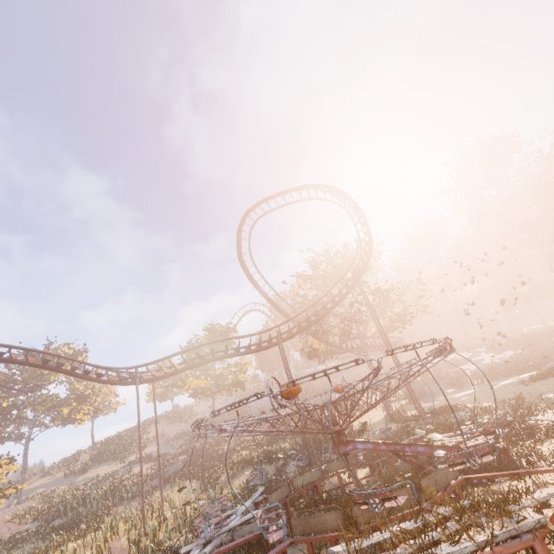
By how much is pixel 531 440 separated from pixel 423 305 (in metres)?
21.4

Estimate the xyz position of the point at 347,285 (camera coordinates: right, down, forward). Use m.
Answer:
(5.81, 0.68, 22.80)

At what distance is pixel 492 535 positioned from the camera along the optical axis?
4.34 meters

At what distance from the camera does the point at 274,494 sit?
34.8ft

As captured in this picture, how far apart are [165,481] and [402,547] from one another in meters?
26.6

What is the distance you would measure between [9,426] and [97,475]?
16.8 m

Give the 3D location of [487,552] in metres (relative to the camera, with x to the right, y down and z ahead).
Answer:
(3.23, 4.23, 4.25)

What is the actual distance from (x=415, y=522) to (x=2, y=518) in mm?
45556

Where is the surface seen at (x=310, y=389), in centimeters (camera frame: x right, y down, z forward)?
(683, 2314, 5675)

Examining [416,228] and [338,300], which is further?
[416,228]

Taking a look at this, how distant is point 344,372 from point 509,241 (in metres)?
46.6

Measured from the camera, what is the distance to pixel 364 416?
2975 cm

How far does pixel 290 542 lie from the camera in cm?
692

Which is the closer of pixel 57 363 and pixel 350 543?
pixel 350 543

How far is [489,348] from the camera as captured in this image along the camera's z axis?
4338 cm

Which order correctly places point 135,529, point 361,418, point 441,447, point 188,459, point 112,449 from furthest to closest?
point 112,449, point 188,459, point 361,418, point 135,529, point 441,447

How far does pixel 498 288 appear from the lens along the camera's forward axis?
58688mm

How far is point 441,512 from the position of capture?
5762 millimetres

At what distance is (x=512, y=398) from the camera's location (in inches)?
696

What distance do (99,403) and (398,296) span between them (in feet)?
192

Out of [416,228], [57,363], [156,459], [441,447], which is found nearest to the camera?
[441,447]

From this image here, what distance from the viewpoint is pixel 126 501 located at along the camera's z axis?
23.8m

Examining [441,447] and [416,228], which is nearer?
[441,447]
